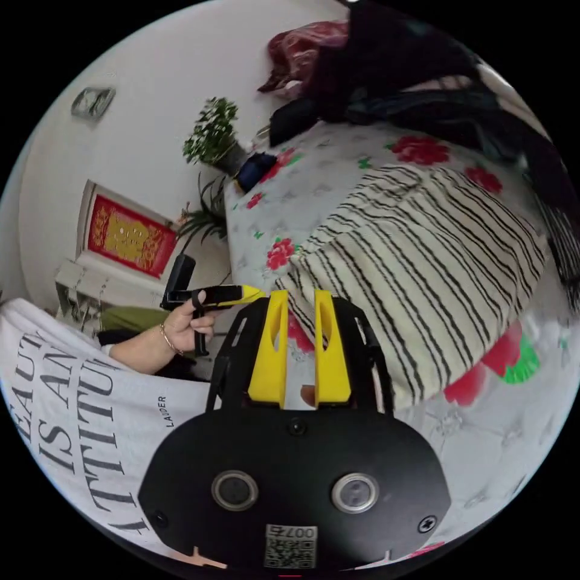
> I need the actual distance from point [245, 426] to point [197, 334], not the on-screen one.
266 mm
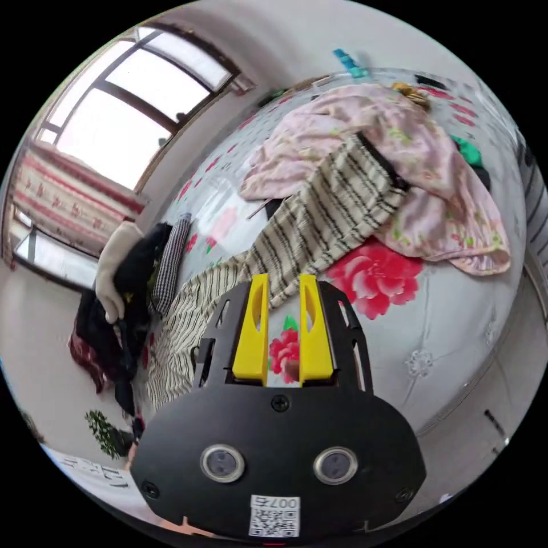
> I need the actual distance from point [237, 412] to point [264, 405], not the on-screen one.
9 mm
